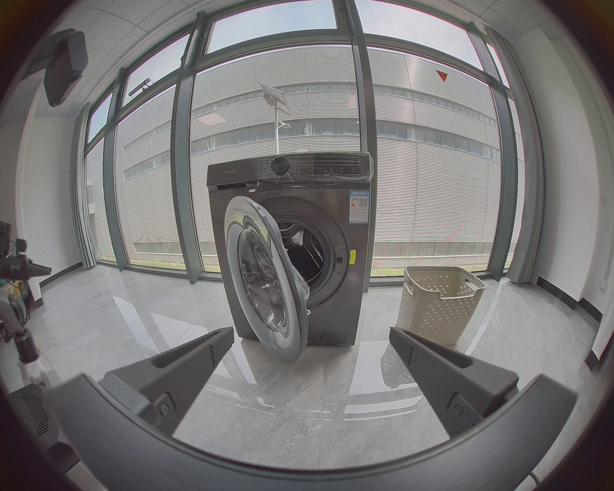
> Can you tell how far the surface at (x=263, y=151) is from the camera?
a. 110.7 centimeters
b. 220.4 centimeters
a
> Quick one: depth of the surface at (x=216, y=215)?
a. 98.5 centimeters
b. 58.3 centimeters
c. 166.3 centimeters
b
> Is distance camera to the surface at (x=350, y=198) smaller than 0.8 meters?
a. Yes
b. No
a
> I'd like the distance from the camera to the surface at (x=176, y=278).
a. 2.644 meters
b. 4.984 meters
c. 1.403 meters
c
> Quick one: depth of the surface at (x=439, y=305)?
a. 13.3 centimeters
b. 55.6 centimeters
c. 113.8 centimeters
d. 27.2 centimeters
b
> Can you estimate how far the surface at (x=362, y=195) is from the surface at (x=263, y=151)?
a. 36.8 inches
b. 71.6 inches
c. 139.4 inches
a
